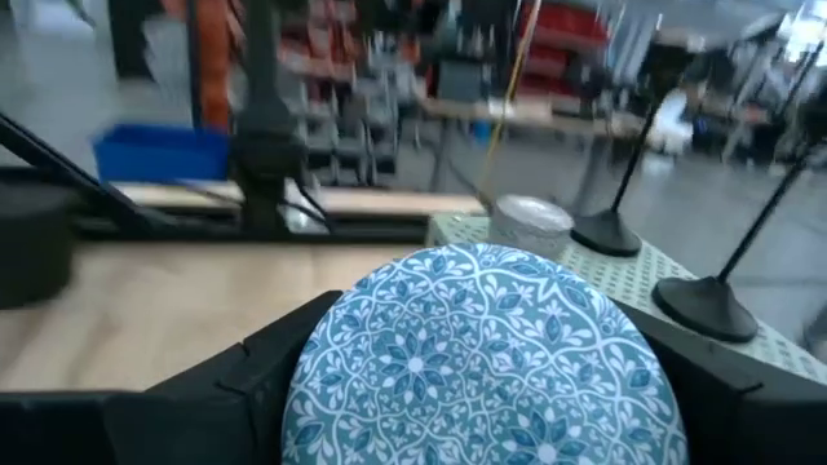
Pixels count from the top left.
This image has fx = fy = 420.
the blue patterned candle at [485, 355] camera range	0.07 meters.
